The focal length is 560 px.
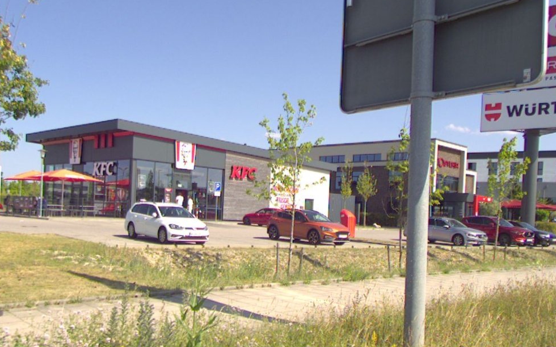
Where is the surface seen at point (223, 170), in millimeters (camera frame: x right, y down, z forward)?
(-4377, -205, 44939)

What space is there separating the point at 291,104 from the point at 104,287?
8927 millimetres

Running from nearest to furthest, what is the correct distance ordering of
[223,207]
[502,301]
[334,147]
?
1. [502,301]
2. [223,207]
3. [334,147]

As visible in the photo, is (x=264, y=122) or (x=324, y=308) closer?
(x=324, y=308)

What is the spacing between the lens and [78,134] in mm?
42242

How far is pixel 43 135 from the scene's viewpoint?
1759 inches

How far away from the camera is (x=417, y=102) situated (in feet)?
21.0

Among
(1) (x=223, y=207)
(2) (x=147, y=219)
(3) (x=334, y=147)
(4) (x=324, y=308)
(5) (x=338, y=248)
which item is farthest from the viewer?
(3) (x=334, y=147)

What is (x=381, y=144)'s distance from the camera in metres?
69.1

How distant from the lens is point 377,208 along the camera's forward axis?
212 ft

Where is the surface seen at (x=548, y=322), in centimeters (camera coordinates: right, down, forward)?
(333, 179, 722)

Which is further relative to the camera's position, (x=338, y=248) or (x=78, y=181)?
(x=78, y=181)

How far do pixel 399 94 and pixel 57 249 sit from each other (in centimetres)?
1011

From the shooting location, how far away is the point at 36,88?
34.2 feet

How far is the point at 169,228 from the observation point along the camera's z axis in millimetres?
19715

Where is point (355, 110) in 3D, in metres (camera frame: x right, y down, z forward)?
(0.97, -0.75, 7.38)

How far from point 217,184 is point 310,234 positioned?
18661mm

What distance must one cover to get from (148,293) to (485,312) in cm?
479

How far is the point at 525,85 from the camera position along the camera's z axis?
177ft

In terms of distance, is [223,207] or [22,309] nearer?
[22,309]

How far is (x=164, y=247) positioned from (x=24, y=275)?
9142mm

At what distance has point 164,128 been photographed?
132ft

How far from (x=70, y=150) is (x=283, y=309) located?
40303mm
